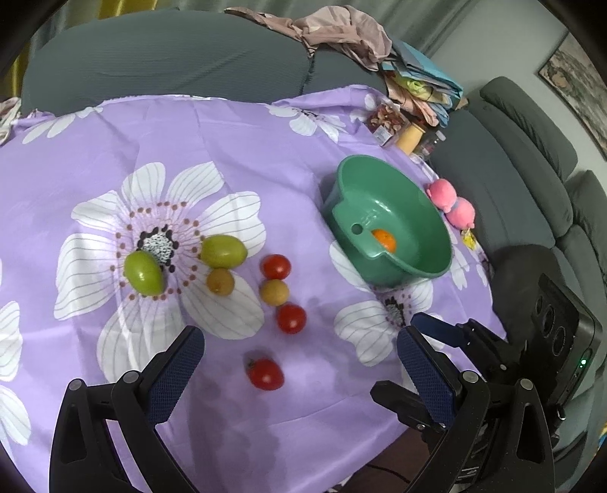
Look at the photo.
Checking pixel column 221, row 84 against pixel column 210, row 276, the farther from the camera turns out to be pixel column 221, row 84.
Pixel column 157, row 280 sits 17.5 cm from the camera.
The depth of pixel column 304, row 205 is 27.8 cm.
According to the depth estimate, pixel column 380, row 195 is 37.4 cm from the camera.
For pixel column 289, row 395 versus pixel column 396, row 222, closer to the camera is pixel column 289, row 395.
